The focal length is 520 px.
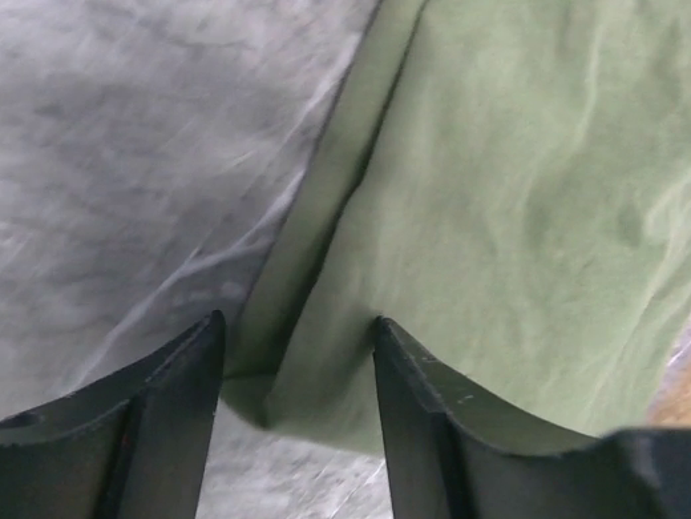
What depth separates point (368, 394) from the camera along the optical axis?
0.526ft

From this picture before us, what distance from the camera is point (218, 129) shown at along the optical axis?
128 millimetres

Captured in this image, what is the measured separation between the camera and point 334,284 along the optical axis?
142 mm

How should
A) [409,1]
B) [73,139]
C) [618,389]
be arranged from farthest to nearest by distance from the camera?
[618,389] > [409,1] > [73,139]

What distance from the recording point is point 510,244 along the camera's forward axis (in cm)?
17.2

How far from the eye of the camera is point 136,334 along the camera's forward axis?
138 mm

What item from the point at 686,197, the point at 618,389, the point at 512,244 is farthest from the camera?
the point at 618,389

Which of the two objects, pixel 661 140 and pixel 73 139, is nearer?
pixel 73 139

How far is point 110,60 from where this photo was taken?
10.9cm

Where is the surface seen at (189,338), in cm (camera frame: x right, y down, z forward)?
(-3.6, 1.8, 11.9)

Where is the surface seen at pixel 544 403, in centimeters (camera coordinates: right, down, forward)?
(7.4, 5.4, 19.7)

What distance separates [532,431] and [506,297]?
0.353 feet

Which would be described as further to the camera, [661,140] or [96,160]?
[661,140]

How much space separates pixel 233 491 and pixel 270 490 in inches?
0.63

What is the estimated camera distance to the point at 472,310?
171 mm

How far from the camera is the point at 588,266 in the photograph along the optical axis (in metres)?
0.185

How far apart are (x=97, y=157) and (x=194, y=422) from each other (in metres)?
0.064

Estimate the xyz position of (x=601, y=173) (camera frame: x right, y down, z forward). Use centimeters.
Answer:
(8.4, -2.8, 17.5)

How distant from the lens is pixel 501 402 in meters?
0.089

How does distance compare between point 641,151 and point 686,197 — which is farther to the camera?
point 686,197

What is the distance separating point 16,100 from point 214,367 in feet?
0.251

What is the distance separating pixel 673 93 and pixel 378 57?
0.104 metres

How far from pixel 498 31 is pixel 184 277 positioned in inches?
4.27
